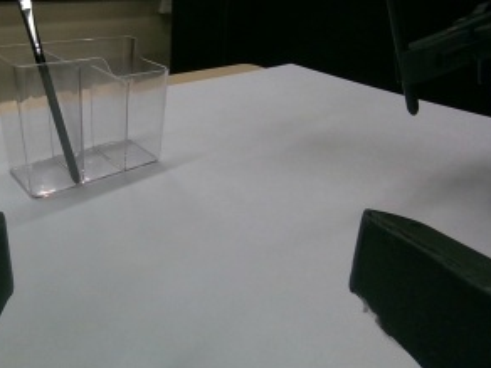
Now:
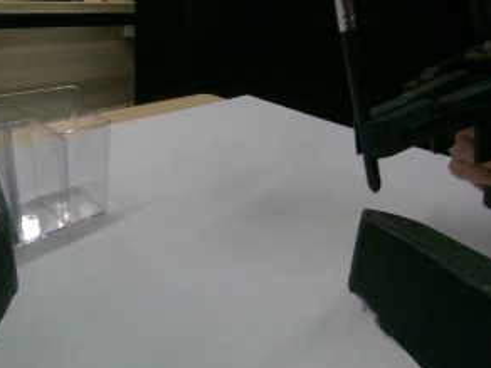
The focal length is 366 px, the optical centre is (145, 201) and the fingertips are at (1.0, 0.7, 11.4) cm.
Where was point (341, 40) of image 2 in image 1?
out of view
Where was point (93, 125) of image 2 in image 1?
[153, 73]
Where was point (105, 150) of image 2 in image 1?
[162, 104]
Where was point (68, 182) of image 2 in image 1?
[127, 130]
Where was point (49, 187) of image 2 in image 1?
[106, 137]
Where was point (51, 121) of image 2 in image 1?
[110, 72]
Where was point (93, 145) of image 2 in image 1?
[152, 96]
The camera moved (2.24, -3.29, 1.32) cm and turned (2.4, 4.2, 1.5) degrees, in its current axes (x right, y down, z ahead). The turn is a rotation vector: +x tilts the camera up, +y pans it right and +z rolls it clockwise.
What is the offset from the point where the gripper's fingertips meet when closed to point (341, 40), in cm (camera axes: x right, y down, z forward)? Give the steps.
In image 1: out of view, so can't triangulate
Estimated depth ≈ 18.9 cm
Right of the camera = (x - centre x) · depth / focal length = (341 - 145) · 18.9 / 366 = 10.1 cm
Down from the camera = (y - centre y) · depth / focal length = (40 - 201) · 18.9 / 366 = -8.3 cm
Offset = (right, down, depth) - fingertips = (10.1, -8.3, 18.9) - (1.0, 0.7, 11.4) = (9.1, -9.0, 7.5) cm
Would the fingertips close on that exact spot? no
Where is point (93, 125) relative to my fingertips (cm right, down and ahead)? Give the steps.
In image 1: (153, 73)
Lens distortion: small
With the camera's turn undone = (153, 73) rotated by (-2.4, -4.2, -1.5) degrees = (123, 90)
Parallax in y = 90 - 125 = -35 px
Pixels from centre = 90 - 201 = -111 px
Depth = (focal length · move down - pixels from centre · move ahead) / parallax = (366 · (-3.29) - (-111) · 1.32) / (-35) = (-1204.14 - (-146.52)) / (-35) = -1057.62 / (-35) = 30.2 cm
Right of the camera = (x - centre x) · depth / focal length = (93 - 145) · 30.2 / 366 = -4.3 cm
Down from the camera = (y - centre y) · depth / focal length = (125 - 201) · 30.2 / 366 = -6.3 cm
Offset = (right, down, depth) - fingertips = (-4.3, -6.3, 30.2) - (1.0, 0.7, 11.4) = (-5.3, -7.0, 18.8) cm
Would the fingertips close on that exact spot? no
